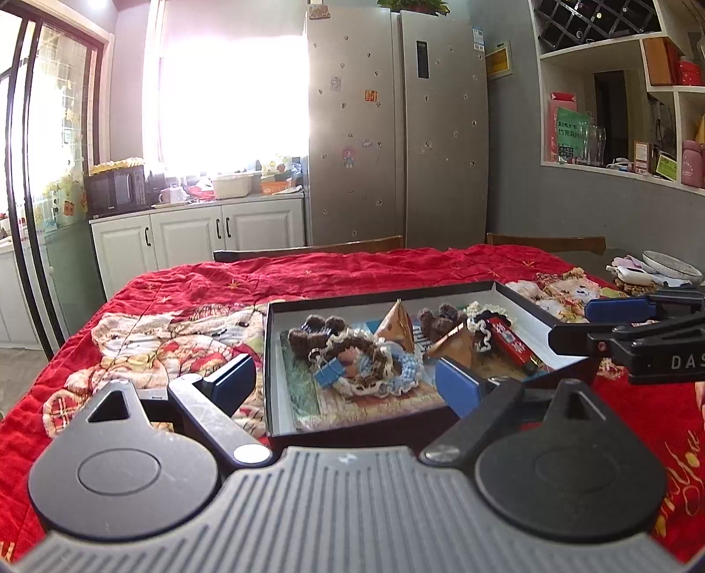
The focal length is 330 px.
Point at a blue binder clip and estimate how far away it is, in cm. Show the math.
Location: (328, 373)
Edge pixels: (317, 383), (342, 364)
Size in the image = √((342 - 317)² + (383 - 364)²) = 31 px
Actual size ≈ 2.7 cm
Depth = focal length · actual size / size in the image = 330 · 2.7 / 31 = 28.7 cm
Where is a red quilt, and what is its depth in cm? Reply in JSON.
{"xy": [185, 309], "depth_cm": 45.0}
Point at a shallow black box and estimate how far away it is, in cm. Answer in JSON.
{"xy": [535, 328], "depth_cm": 35.7}
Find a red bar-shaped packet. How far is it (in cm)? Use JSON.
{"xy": [509, 342], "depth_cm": 30.9}
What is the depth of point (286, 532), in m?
0.04
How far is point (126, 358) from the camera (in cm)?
32.3
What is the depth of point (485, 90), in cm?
137.9
